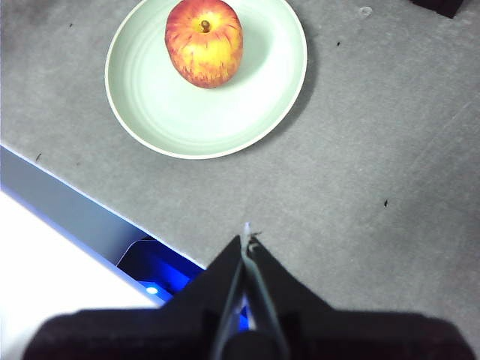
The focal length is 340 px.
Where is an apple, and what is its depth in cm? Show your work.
Position in the image: (204, 34)
Opposite edges: (166, 43), (242, 43)
Span in the image = 242 - 166 = 76 px
Real span ≈ 6.6 cm
Distance = focal length * real span / span in the image = 340 * 6.6 / 76 = 29.5 cm
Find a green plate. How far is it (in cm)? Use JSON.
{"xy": [184, 120], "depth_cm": 34.0}
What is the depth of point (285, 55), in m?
0.34
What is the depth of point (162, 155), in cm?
33.9
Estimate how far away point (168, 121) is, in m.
0.34
